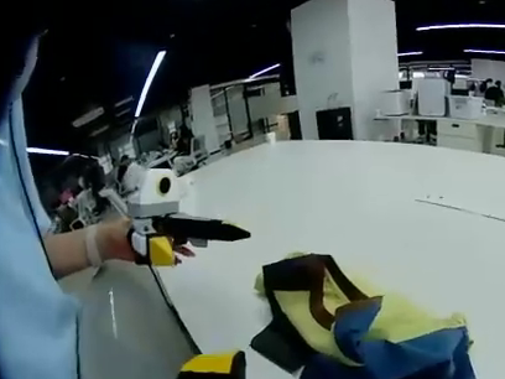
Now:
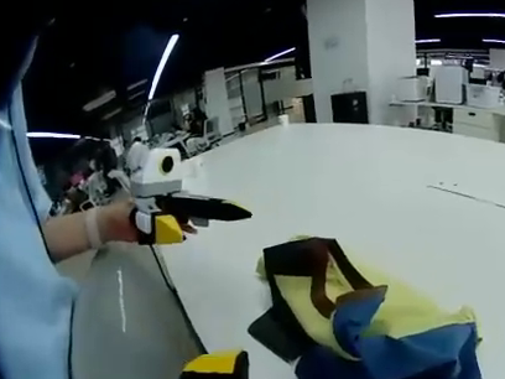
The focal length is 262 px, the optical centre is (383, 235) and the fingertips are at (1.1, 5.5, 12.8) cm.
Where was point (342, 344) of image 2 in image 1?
[344, 351]
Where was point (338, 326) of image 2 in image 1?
[340, 334]
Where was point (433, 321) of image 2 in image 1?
[427, 326]
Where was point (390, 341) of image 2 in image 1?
[389, 345]
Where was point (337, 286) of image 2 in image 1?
[334, 299]
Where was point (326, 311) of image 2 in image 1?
[325, 323]
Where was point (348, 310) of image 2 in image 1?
[347, 320]
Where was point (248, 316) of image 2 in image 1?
[249, 332]
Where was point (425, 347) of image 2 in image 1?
[421, 348]
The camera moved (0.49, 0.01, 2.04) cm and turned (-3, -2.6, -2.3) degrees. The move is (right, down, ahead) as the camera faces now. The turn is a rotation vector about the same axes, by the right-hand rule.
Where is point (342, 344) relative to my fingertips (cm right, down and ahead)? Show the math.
Same point in image 1: (344, 351)
Lens distortion: too large to triangulate
Depth ≈ 19.3 cm
Right of the camera ≈ -3.3 cm
Down from the camera ≈ 8.7 cm
From the fingertips = (right, down, depth) - fingertips = (-3.3, 8.7, 19.3) - (1.1, 5.5, 12.8) = (-4.4, 3.2, 6.5) cm
Would closing now pinch that exact spot? no
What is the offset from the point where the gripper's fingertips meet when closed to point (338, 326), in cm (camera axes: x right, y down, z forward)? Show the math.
Same point in image 1: (340, 334)
Lens distortion: too large to triangulate
Depth ≈ 19.5 cm
Right of the camera ≈ -3.5 cm
Down from the camera ≈ 7.2 cm
From the fingertips = (right, down, depth) - fingertips = (-3.5, 7.2, 19.5) - (1.1, 5.5, 12.8) = (-4.6, 1.7, 6.7) cm
Would closing now pinch that exact spot? no
